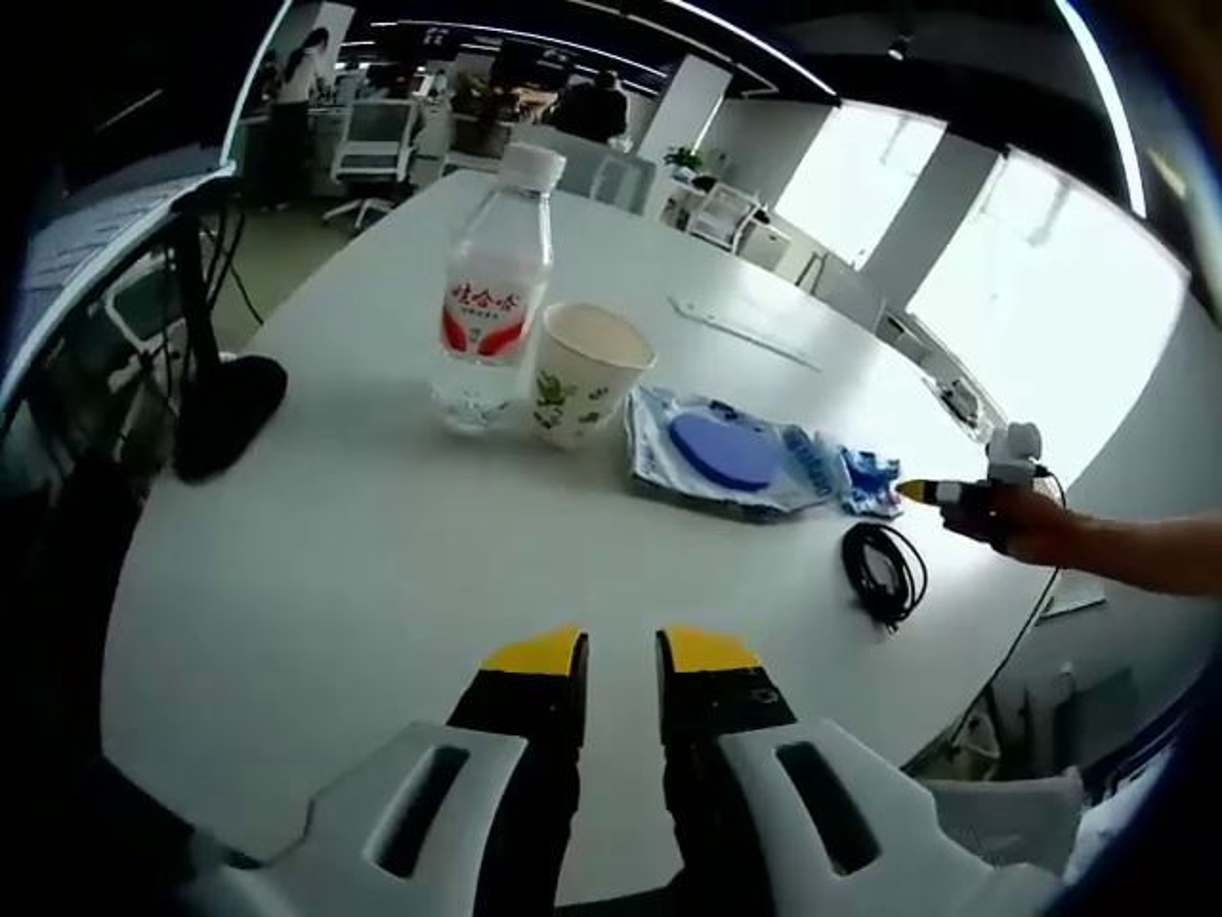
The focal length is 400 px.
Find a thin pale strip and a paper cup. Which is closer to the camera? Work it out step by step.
Thin pale strip: pixel (743, 329), depth ≈ 59.6 cm
Paper cup: pixel (583, 375), depth ≈ 22.3 cm
Comparison: 22.3 < 59.6
Answer: paper cup
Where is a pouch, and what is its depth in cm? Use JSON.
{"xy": [734, 447], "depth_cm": 33.1}
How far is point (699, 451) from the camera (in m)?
0.309
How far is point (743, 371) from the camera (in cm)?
47.9
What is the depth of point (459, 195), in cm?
60.0
